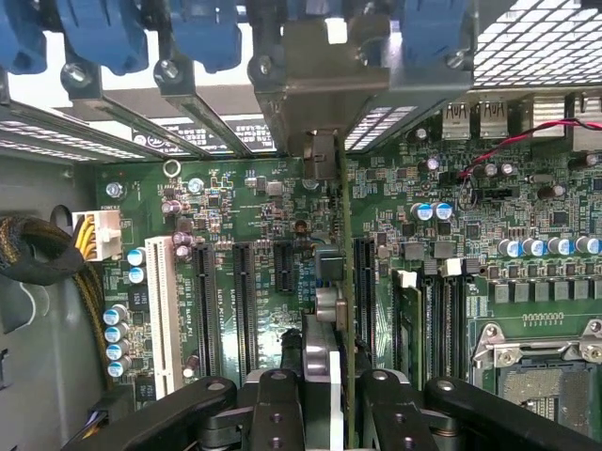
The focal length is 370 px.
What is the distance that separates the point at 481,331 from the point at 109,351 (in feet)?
0.63

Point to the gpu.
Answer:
(331,309)

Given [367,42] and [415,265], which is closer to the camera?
[367,42]

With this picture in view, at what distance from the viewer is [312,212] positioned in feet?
0.62

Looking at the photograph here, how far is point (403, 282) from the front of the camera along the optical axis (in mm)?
173

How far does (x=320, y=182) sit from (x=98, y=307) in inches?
5.11

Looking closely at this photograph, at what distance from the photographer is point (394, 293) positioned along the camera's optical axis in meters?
0.19

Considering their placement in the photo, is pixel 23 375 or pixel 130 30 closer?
pixel 130 30

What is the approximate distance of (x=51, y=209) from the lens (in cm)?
16.4

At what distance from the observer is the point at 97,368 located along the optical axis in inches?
7.46

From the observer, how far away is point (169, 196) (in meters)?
0.19

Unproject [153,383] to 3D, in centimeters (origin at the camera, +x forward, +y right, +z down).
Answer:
(19.1, -7.6, 8.0)

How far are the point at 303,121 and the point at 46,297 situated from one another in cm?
12.7

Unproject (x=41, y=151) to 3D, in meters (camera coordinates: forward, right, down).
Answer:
(0.140, -0.098, -0.030)

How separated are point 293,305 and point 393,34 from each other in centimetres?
14.3

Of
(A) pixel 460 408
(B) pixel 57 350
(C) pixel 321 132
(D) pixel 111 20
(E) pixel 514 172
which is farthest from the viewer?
(E) pixel 514 172

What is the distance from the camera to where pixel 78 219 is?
16.5 cm

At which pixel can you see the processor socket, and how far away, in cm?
(542,375), 19.4 cm

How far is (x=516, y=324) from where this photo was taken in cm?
19.4

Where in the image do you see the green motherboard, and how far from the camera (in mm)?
(254, 207), 188 mm
